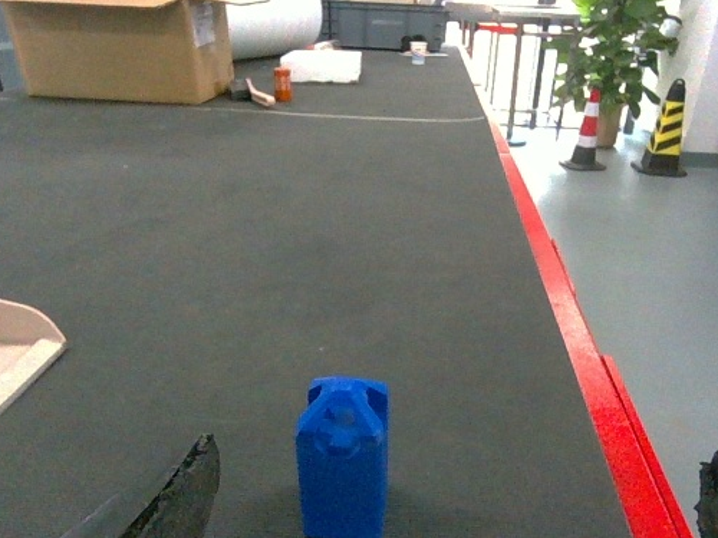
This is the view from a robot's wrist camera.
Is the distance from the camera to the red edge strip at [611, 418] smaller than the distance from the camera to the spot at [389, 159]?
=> yes
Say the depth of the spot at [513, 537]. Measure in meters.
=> 0.322 m
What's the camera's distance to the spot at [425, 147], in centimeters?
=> 116.1 cm
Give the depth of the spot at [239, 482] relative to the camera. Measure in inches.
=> 10.2 in
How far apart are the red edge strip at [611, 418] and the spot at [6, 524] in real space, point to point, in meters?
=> 0.409 m
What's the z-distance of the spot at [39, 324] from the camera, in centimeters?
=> 51.6 cm
